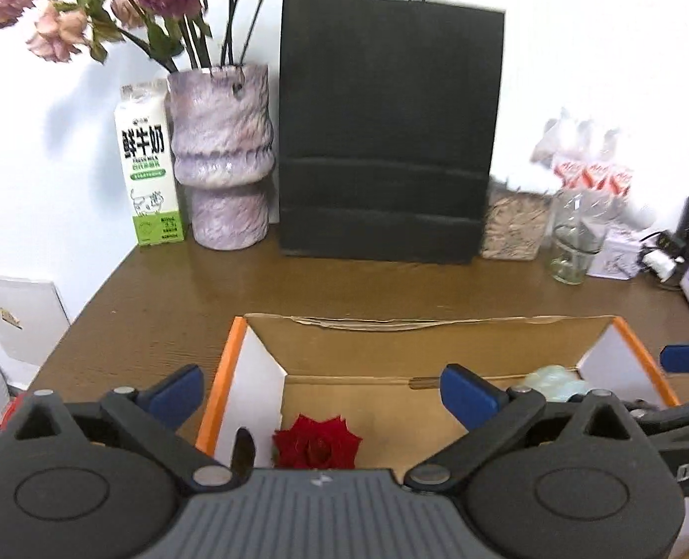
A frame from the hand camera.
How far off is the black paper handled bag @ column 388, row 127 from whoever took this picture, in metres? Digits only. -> 0.399
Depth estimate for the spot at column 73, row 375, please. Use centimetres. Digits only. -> 28.2
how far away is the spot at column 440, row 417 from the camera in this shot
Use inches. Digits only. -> 11.0
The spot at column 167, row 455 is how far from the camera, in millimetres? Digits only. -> 63
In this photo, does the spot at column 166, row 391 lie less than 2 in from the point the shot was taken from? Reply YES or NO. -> NO
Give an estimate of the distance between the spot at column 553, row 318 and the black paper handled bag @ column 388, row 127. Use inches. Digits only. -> 10.6
